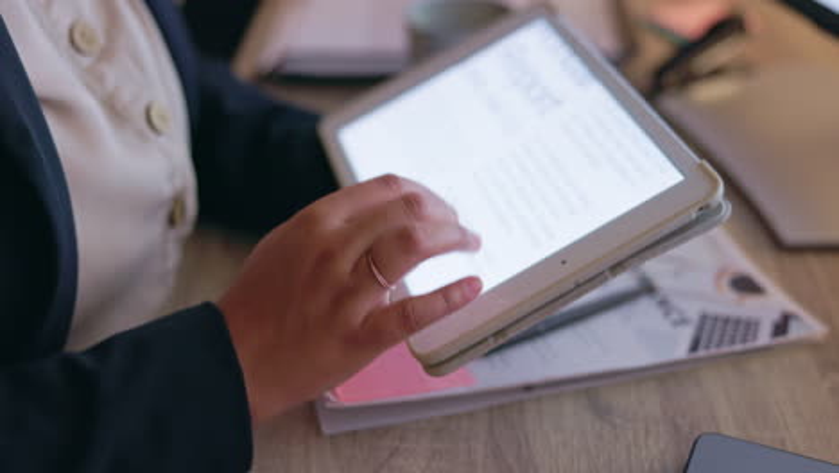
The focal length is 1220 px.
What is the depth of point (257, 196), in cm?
71.2
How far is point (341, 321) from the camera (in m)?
0.547
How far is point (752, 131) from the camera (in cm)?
76.1
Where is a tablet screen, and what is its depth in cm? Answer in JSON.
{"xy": [513, 154], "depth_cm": 60.6}
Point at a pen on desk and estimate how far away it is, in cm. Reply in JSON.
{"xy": [576, 314], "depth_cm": 63.0}
